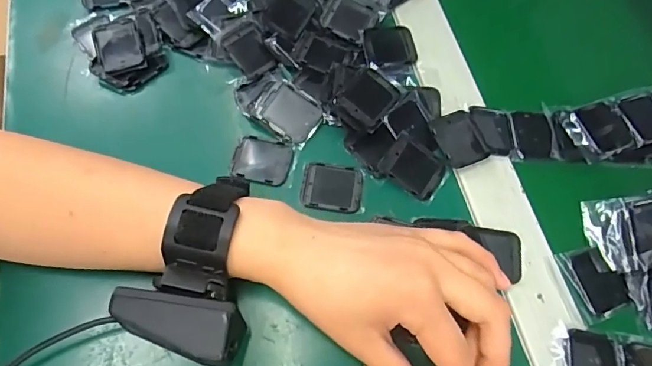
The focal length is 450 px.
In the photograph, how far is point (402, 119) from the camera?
12.29 inches

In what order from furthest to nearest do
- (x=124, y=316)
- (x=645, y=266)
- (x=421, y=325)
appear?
(x=645, y=266)
(x=124, y=316)
(x=421, y=325)

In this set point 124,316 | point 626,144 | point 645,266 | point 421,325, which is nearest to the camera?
point 421,325

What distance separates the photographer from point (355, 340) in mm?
236

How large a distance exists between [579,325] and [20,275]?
0.333 m

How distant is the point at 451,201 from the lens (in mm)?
306

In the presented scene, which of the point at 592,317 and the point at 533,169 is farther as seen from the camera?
the point at 533,169

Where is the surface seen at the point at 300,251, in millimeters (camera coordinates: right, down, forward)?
(-13, 36, 238)

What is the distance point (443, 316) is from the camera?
217mm

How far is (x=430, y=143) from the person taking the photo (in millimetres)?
318

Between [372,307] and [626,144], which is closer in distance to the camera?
[372,307]

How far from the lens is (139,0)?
0.361m

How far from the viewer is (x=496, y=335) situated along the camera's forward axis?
0.232m

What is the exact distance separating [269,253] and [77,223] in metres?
0.103

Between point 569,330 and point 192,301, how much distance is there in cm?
21.9

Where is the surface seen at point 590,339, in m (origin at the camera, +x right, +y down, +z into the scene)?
(0.157, 0.093, 0.269)

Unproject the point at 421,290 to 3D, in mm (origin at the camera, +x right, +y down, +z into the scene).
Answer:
(46, 51, 217)

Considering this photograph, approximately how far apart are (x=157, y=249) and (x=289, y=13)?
0.198 m

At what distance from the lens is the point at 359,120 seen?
0.307m

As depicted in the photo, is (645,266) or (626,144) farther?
(626,144)

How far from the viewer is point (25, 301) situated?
0.268 metres

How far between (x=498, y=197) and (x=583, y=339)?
98 millimetres

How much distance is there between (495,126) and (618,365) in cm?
16.8
